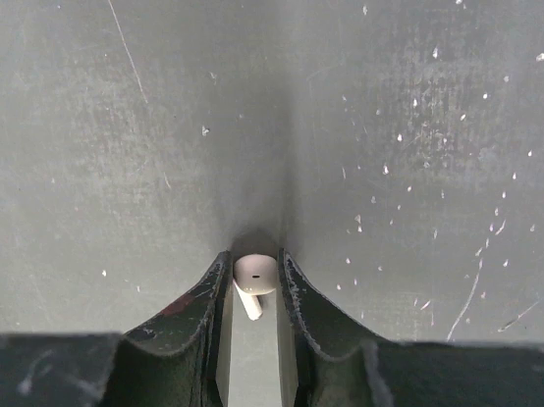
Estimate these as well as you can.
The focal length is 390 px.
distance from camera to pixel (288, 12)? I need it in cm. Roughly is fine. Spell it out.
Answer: Twelve centimetres.
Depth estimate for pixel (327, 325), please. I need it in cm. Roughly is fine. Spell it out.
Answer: Eight centimetres.
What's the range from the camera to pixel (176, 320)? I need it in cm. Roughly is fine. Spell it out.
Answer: Eight centimetres.
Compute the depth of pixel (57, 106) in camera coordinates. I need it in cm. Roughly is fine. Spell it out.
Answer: Thirteen centimetres.
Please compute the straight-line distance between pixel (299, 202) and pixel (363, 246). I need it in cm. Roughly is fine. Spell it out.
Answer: Three centimetres.
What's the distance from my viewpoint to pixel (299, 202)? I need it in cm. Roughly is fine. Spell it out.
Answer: Fourteen centimetres.
